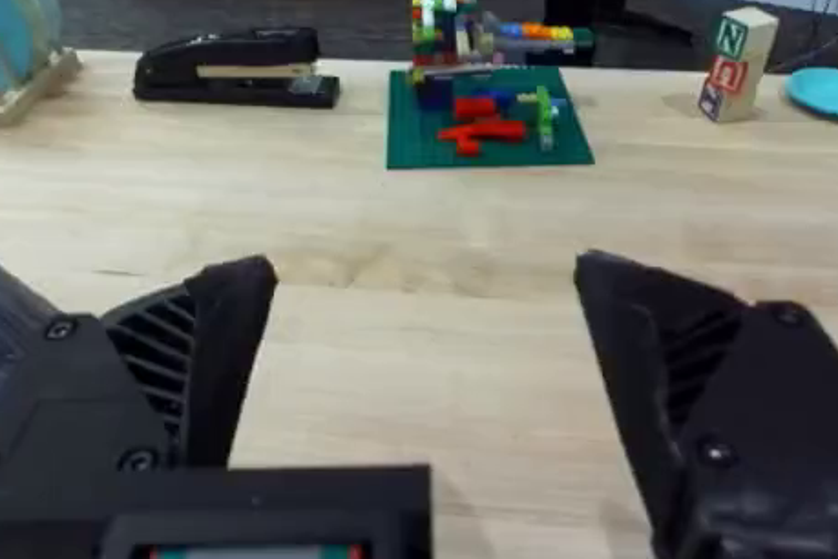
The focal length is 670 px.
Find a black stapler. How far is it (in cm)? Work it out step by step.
Location: (249, 66)
Opposite edges: (137, 67), (313, 67)
Apparent size = 313 - 137 = 176 px
Actual size ≈ 15.9 cm
Depth = focal length × actual size / apparent size = 670 × 15.9 / 176 = 60.5 cm
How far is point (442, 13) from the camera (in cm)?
50.0
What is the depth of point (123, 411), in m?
0.117
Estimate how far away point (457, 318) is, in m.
0.394
